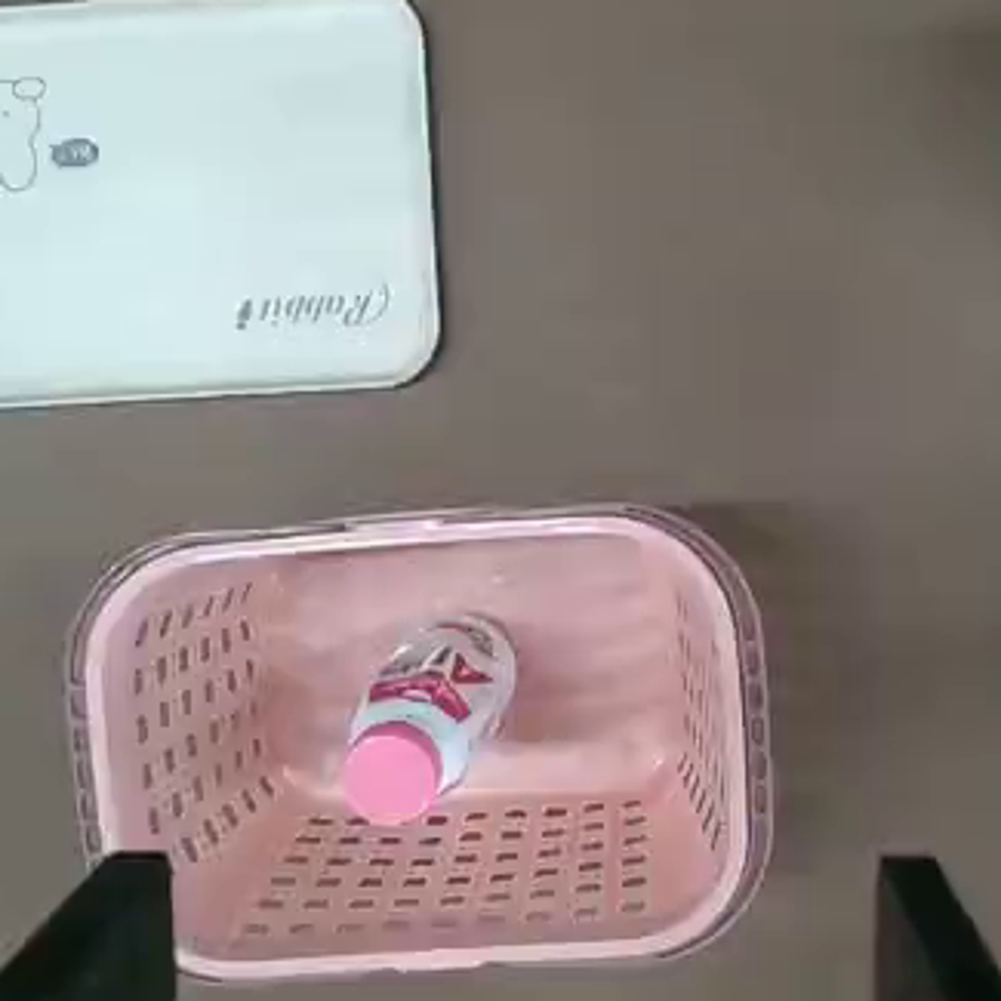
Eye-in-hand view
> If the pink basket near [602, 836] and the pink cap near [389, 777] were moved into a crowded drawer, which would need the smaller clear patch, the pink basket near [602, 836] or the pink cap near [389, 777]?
The pink cap.
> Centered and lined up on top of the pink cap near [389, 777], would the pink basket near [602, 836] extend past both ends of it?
Yes.
